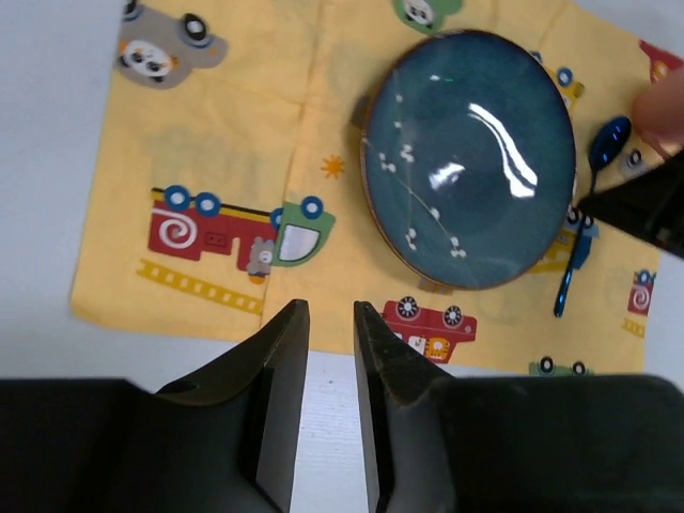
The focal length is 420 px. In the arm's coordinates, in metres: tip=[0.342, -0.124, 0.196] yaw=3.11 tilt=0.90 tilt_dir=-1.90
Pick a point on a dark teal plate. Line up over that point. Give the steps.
Dark teal plate: at (468, 144)
Going straight down, the gripper lands at: (257, 274)
Offset right in the image ≈ 0.184 m
Offset up in the image ≈ 0.109 m
Image right, in the arm's axes = (cos(yaw), sin(yaw)) = (cos(3.11), sin(3.11)) = (-1.000, 0.032)
Image up, in the arm's axes = (-sin(yaw), cos(yaw)) = (-0.032, -1.000)
Move = offset right · image right + offset up · image up = 0.184 · (-1.000, 0.032) + 0.109 · (-0.032, -1.000) = (-0.187, -0.103) m
New position = tip + move = (0.342, -0.124) + (-0.187, -0.103) = (0.155, -0.227) m
Length of the move = √((-0.187)² + (-0.103)²) = 0.213 m
Lined up to begin with (within 0.02 m)? 0.213 ≥ 0.02, so no
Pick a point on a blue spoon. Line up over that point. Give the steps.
Blue spoon: at (611, 138)
Going straight down, the gripper lands at: (257, 274)
Offset right in the image ≈ 0.354 m
Offset up in the image ≈ 0.126 m
Image right, in the arm's axes = (cos(yaw), sin(yaw)) = (cos(3.11), sin(3.11)) = (-1.000, 0.032)
Image up, in the arm's axes = (-sin(yaw), cos(yaw)) = (-0.032, -1.000)
Move = offset right · image right + offset up · image up = 0.354 · (-1.000, 0.032) + 0.126 · (-0.032, -1.000) = (-0.358, -0.115) m
New position = tip + move = (0.342, -0.124) + (-0.358, -0.115) = (-0.016, -0.239) m
Length of the move = √((-0.358)² + (-0.115)²) = 0.376 m
Lined up to begin with (within 0.02 m)? 0.376 ≥ 0.02, so no
